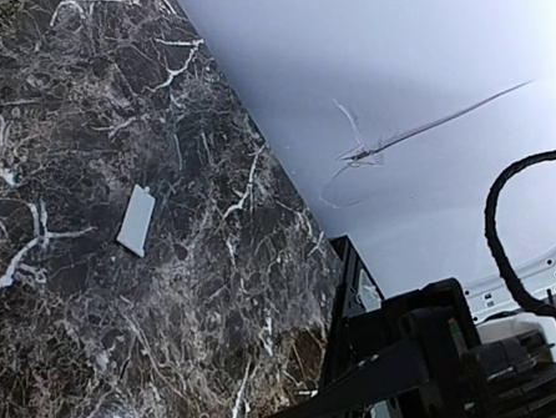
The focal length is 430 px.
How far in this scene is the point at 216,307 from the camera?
0.39 m

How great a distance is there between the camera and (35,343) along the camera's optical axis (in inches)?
8.78

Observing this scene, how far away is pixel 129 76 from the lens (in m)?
0.40

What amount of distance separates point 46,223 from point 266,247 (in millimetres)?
283

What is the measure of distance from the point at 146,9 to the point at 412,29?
36.8 centimetres

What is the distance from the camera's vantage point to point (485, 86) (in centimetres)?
57.8

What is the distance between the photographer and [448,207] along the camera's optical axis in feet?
2.28

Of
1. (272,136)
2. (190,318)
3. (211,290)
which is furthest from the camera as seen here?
(272,136)

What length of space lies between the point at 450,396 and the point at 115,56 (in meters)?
0.40

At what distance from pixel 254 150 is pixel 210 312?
0.879 ft

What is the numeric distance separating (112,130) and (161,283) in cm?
13.9

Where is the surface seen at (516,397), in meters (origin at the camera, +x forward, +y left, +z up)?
(0.084, -0.057, -0.045)

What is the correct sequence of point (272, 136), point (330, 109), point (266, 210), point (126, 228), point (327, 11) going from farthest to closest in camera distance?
point (272, 136), point (330, 109), point (327, 11), point (266, 210), point (126, 228)

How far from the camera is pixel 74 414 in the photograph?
0.734 feet

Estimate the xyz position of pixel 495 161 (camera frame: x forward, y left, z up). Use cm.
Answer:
(63.1, -35.2, 7.9)

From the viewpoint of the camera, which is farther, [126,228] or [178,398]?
[126,228]

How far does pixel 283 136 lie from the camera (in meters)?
0.70

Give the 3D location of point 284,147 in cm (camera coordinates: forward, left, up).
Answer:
(71.1, -1.1, 10.2)

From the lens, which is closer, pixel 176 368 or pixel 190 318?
pixel 176 368

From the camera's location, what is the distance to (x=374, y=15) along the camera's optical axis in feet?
1.87

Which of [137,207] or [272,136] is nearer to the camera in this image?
[137,207]

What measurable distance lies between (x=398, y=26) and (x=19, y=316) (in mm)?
582

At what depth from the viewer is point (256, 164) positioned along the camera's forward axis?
1.848ft
